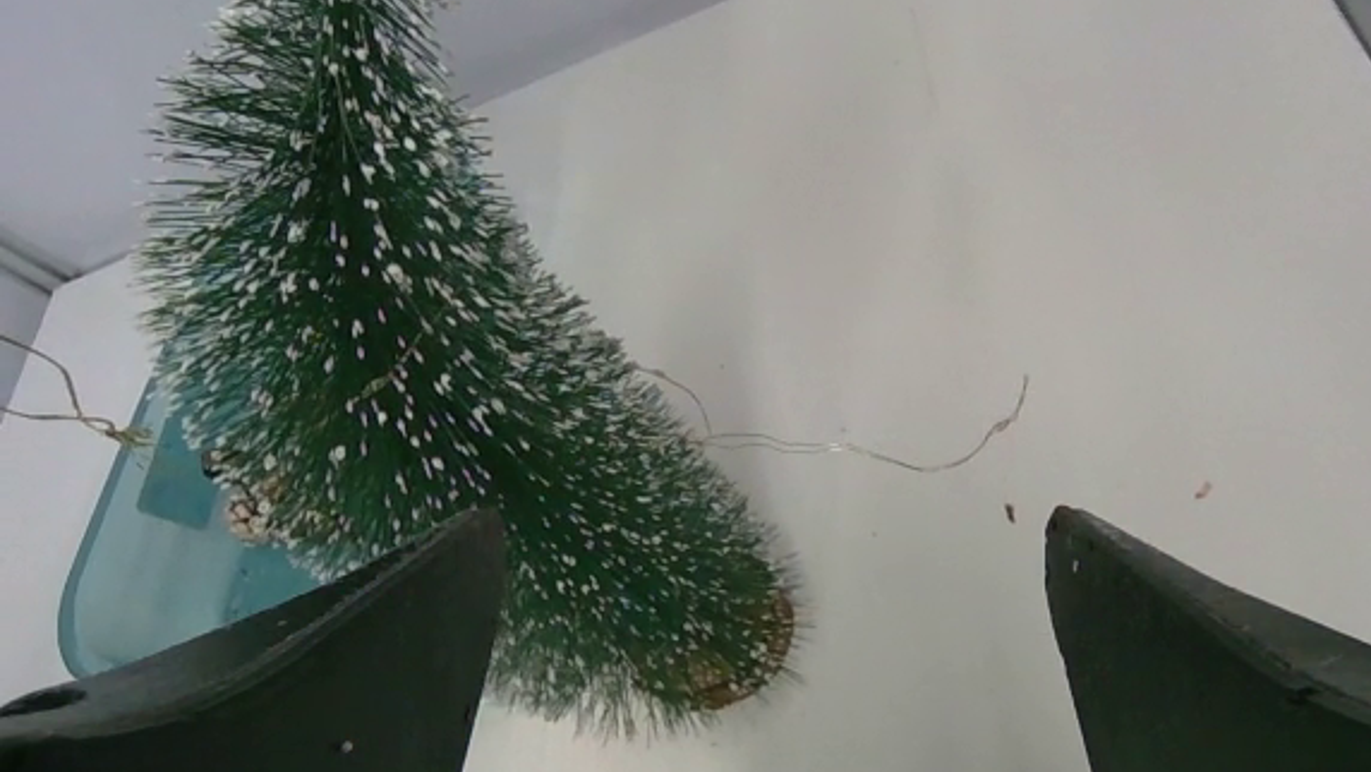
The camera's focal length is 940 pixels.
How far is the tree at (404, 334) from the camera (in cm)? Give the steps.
Physical size: about 7.8 cm
Edge pixels: (198, 446), (540, 262)
Size in pixels = sqrt((540 - 198)^2 + (446 - 262)^2) = 388 px
Distance from the camera = focal length * physical size / size in pixels = 940 * 7.8 / 388 = 18.9 cm
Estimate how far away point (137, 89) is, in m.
0.78
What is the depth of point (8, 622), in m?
0.71
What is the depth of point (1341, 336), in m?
0.43
